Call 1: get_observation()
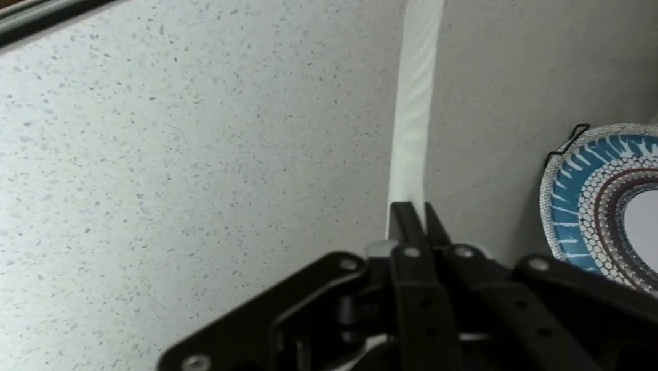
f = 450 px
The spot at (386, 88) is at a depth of 45.0 centimeters.
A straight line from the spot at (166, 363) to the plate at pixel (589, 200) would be 75.2 centimeters long.
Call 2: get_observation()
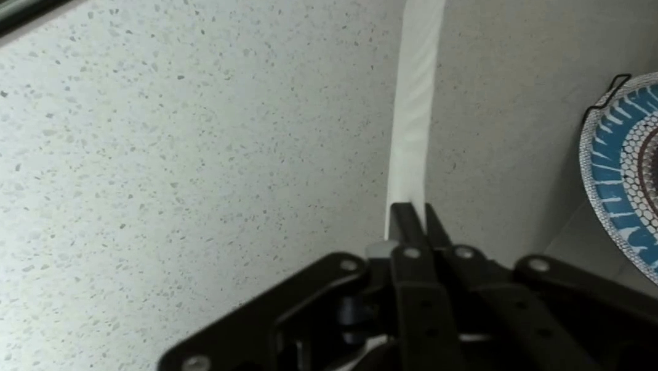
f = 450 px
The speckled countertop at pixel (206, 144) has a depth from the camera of 30.0 centimeters.
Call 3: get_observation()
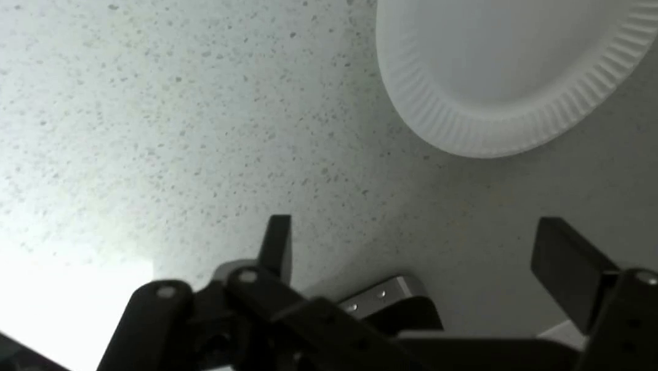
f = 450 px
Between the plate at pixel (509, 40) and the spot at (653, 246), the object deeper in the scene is the spot at (653, 246).
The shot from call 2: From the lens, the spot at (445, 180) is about 49.7 centimeters away.
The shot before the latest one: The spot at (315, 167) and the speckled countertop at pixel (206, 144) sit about 9.9 centimeters from each other.
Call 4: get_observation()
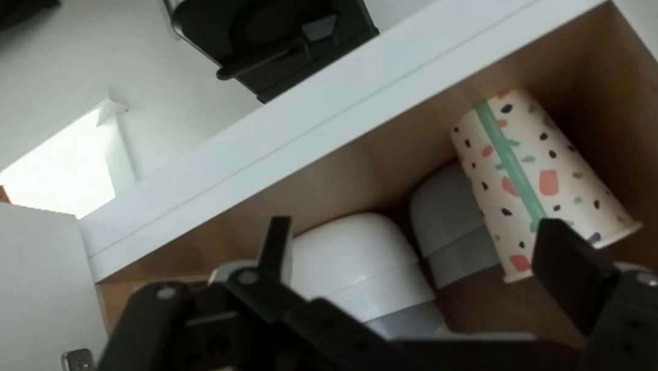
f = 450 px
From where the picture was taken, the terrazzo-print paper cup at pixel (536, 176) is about 27.3 centimeters away.
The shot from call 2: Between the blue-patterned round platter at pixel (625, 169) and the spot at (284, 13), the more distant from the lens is the blue-patterned round platter at pixel (625, 169).
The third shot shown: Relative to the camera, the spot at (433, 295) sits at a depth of 47.8 centimeters.
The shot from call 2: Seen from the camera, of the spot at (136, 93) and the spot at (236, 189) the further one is the spot at (236, 189).
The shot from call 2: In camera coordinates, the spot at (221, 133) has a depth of 30.4 centimeters.
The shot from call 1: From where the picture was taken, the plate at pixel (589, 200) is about 69.9 centimeters away.
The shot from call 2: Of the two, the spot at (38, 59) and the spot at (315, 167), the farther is the spot at (315, 167).
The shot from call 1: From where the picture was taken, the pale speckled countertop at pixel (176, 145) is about 32.6 centimeters away.
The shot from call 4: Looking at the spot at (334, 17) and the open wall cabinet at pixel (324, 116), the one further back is the spot at (334, 17).
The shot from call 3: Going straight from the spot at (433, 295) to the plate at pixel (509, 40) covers 27.1 centimeters.
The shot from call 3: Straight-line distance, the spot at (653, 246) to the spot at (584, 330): 51.7 centimeters.
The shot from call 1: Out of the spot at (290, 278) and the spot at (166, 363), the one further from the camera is the spot at (290, 278).
